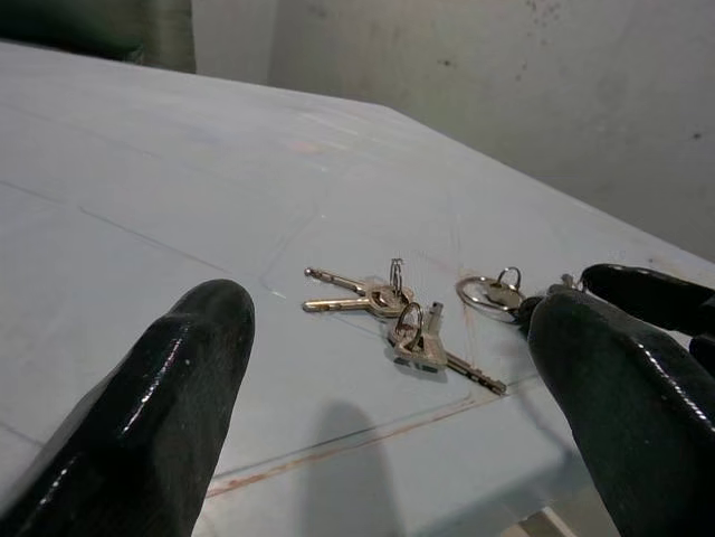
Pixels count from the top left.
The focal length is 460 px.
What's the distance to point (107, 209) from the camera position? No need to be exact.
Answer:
I'd estimate 26 cm.
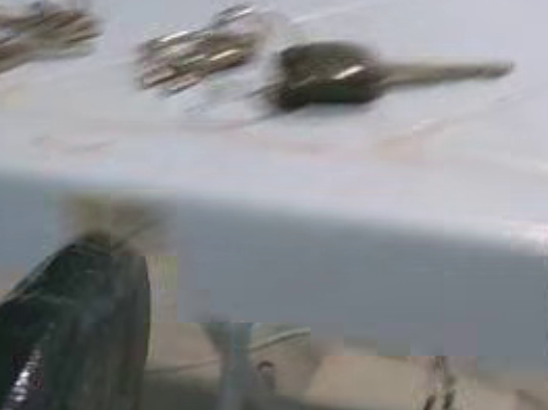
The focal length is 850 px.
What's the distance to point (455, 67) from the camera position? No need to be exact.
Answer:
I'd estimate 28 cm.
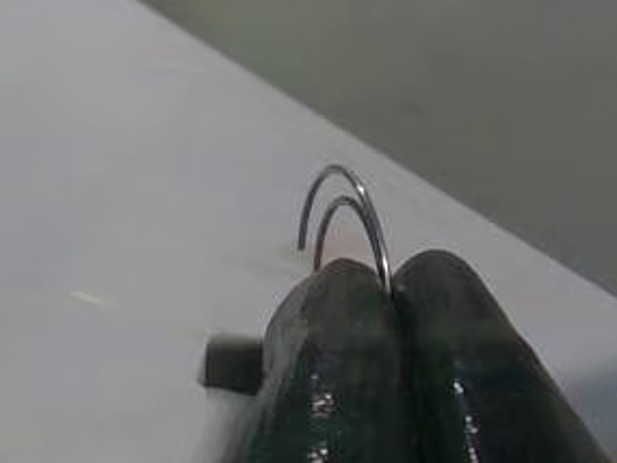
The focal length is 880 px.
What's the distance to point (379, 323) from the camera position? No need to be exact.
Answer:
I'd estimate 8 cm.
